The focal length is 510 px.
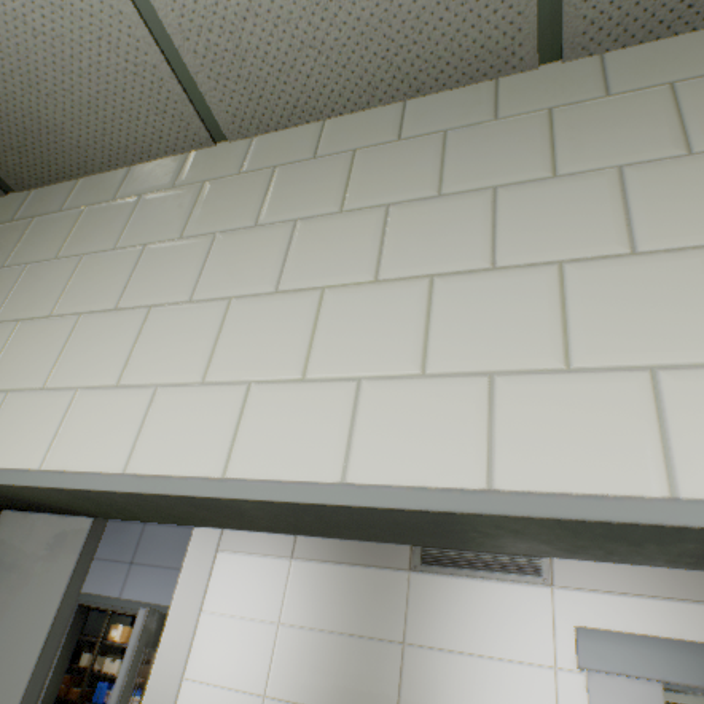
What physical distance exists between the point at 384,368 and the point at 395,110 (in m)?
0.88

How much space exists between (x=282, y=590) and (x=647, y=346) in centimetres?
385

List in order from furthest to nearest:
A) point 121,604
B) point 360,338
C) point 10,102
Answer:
1. point 121,604
2. point 10,102
3. point 360,338

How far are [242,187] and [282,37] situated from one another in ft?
1.31

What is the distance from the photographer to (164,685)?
3819 millimetres

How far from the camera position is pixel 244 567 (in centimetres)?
422

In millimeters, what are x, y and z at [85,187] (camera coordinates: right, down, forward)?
(-984, -600, 1881)

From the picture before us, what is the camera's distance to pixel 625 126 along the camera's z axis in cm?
118

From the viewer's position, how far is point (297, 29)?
140 centimetres

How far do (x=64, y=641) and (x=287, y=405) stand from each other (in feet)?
21.5

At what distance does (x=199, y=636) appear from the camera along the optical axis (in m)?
4.00

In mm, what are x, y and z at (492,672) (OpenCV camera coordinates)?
(932, 2138, 3288)

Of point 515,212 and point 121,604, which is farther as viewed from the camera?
point 121,604

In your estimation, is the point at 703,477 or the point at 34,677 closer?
the point at 703,477

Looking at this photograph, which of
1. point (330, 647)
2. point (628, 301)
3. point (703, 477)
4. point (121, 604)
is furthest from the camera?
point (121, 604)

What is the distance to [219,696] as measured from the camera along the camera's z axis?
12.1 feet

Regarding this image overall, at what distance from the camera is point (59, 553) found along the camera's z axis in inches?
49.8

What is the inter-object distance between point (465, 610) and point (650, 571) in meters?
1.25

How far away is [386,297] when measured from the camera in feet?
3.65

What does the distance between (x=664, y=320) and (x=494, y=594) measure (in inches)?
128

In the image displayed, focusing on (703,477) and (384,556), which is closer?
(703,477)

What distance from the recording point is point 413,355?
100 centimetres

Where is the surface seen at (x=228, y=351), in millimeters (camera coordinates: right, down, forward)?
(-287, 1, 1168)
